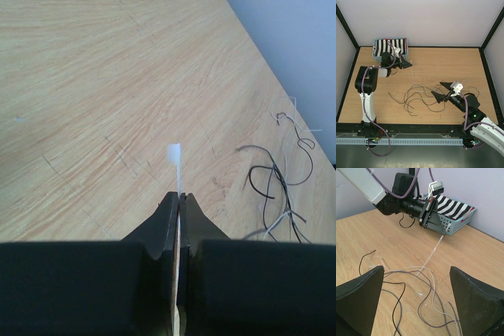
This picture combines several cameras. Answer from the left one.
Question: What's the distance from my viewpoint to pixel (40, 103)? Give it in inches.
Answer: Pixel (40, 103) lies at roughly 9 inches from the camera.

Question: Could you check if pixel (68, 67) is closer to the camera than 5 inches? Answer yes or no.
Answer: no

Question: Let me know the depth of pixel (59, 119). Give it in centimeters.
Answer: Pixel (59, 119) has a depth from the camera of 23 centimeters.

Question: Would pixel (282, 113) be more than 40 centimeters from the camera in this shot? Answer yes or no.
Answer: yes

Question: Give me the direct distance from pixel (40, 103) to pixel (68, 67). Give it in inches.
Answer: Going straight from pixel (40, 103) to pixel (68, 67) covers 2 inches.

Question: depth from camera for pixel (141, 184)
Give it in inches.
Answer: The camera sees pixel (141, 184) at a depth of 10 inches.

